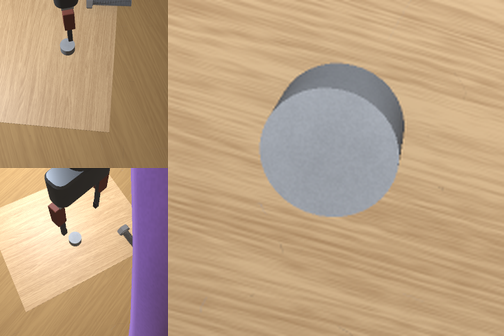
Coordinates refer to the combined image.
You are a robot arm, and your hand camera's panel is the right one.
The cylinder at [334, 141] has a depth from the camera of 21.6 cm.
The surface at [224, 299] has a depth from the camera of 26.5 cm.
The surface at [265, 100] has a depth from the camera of 23.7 cm.
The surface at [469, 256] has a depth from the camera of 24.9 cm.
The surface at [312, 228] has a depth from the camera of 25.2 cm.
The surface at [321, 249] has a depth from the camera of 25.4 cm.
